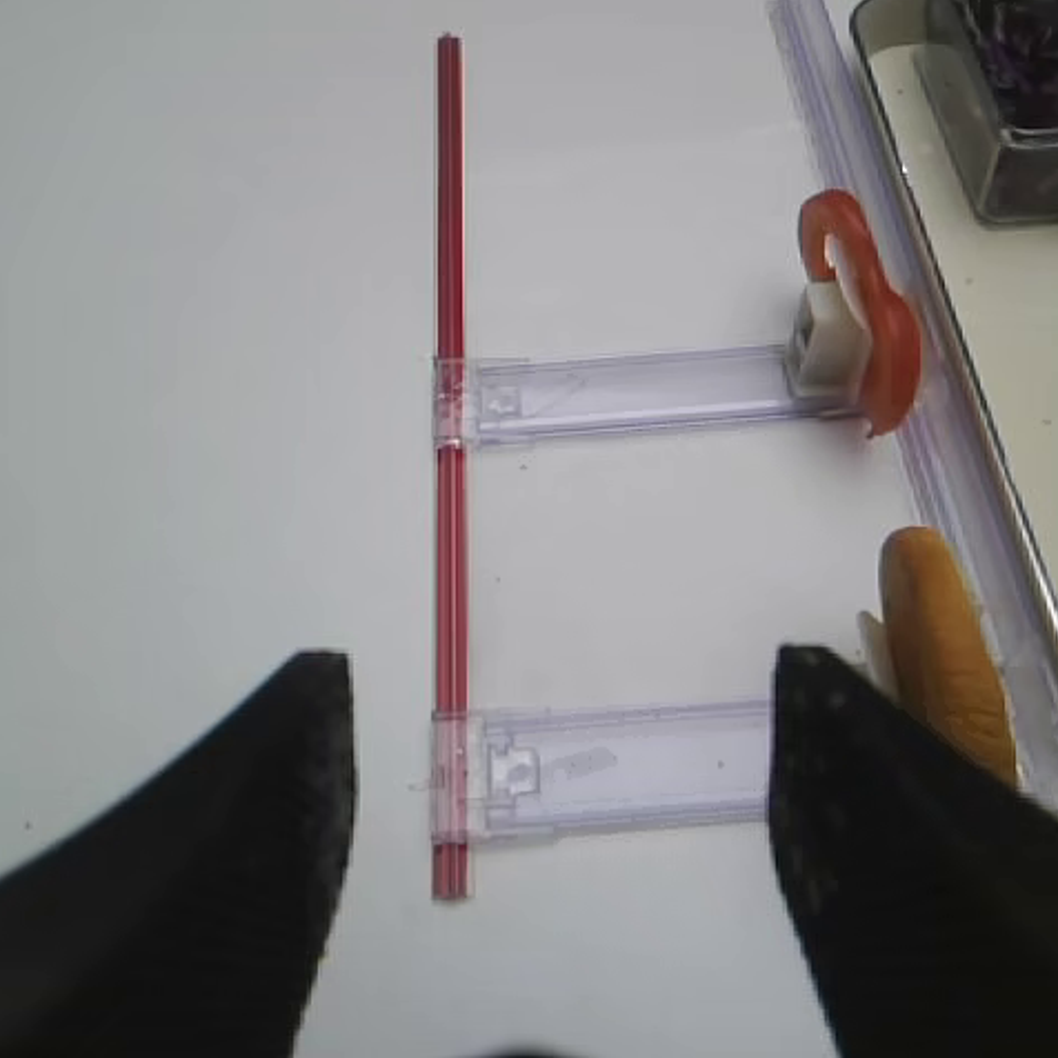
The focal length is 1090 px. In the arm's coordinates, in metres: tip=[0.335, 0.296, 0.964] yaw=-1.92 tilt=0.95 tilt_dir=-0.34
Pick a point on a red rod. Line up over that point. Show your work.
Red rod: pixel (447, 436)
Spot straight below the gripper: (567, 999)
Offset right in the picture ≈ -0.042 m
Offset up in the picture ≈ 0.188 m
Picture right, in the arm's axes = (cos(yaw), sin(yaw)) = (cos(-1.92), sin(-1.92)) = (-0.342, -0.940)
Picture up, in the arm's axes = (-sin(yaw), cos(yaw)) = (0.940, -0.342)
Move = offset right × picture right + offset up × picture up = -0.042 × (-0.342, -0.940) + 0.188 × (0.940, -0.342) = (0.191, -0.025) m
Target = tip + move = (0.335, 0.296) + (0.191, -0.025) = (0.526, 0.271) m
Distance to move = √(0.191² + (-0.025)²) = 0.193 m
Lined up to begin with (within 0.02 m)? 0.193 ≥ 0.02, so no
